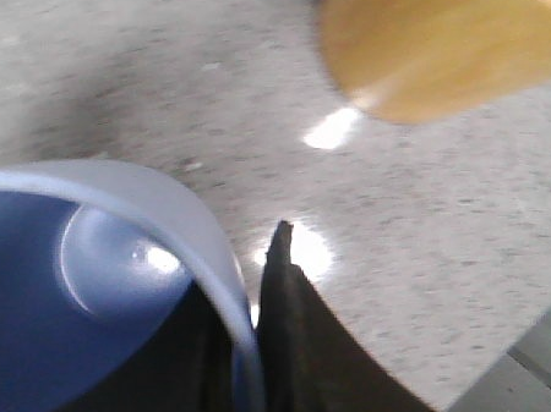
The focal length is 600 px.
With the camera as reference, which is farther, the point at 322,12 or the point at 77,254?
the point at 322,12

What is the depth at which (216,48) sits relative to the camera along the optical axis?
243 mm

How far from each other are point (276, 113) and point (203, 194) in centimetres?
4.5

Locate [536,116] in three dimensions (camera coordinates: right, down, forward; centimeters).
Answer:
(11.4, -3.9, 26.5)

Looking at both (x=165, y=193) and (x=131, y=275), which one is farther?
(x=131, y=275)

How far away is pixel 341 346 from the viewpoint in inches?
3.50

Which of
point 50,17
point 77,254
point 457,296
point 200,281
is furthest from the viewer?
point 457,296

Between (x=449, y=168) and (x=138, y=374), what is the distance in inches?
8.12

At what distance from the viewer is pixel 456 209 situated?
258 millimetres

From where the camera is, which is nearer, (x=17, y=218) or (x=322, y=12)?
(x=17, y=218)

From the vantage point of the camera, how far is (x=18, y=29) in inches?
9.12

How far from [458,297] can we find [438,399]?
4.2cm

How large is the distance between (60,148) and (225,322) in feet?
0.540

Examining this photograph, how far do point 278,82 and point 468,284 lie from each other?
0.381ft

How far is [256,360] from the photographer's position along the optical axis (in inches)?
3.74

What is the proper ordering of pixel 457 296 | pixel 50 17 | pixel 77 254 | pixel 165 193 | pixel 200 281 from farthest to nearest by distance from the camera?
pixel 457 296 → pixel 50 17 → pixel 77 254 → pixel 165 193 → pixel 200 281

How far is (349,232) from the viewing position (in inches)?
9.86

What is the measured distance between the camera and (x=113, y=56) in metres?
0.237

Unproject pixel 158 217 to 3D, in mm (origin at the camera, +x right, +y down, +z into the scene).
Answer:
(-18, 2, 92)

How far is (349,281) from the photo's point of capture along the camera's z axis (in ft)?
0.821

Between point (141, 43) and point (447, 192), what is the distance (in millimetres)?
142

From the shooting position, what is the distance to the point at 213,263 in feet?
0.327

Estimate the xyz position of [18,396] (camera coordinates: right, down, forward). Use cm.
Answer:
(-6.1, 4.5, 14.5)
